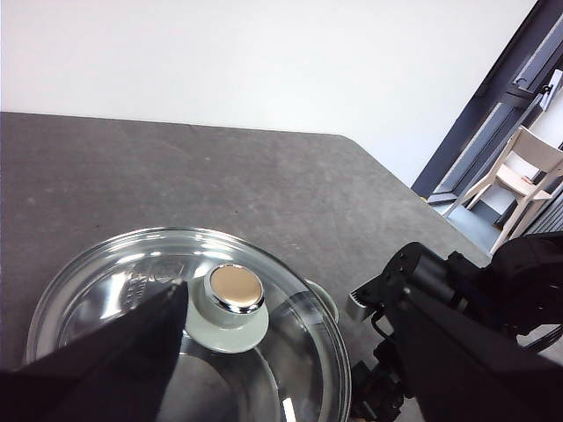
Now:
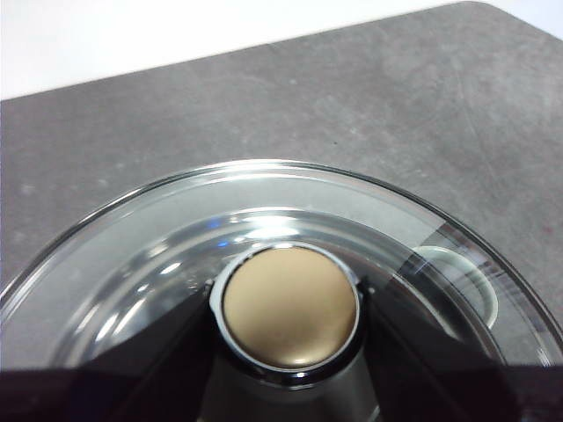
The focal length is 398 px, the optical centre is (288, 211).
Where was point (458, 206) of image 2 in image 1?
[319, 273]
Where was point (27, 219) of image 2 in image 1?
out of view
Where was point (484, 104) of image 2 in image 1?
[343, 208]
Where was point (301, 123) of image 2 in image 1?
[211, 191]
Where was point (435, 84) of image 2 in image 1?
[312, 187]
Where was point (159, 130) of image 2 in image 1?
[88, 169]
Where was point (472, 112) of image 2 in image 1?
[335, 212]
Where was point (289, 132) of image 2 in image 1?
[201, 196]
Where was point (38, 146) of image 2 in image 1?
out of view
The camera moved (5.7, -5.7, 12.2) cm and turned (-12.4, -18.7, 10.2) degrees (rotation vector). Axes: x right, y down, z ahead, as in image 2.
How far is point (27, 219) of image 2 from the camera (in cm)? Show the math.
Match in image 1: out of view, so can't triangulate
Depth by eye ≈ 44.1 cm
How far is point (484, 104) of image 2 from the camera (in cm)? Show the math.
Match in image 1: (343, 208)
Lens distortion: small
Without the rotation = (343, 208) rotated by (12.4, 18.7, -10.2) degrees = (481, 91)
Parallax in y = 91 - 104 = -13 px
Pixels from centre = 91 - 211 = -120 px
Depth = (focal length · move down - pixels from centre · move ahead) / parallax = (398 · (-5.7) - (-120) · 12.2) / (-13) = (-2268.6 - (-1464)) / (-13) = -804.6 / (-13) = 61.9 cm
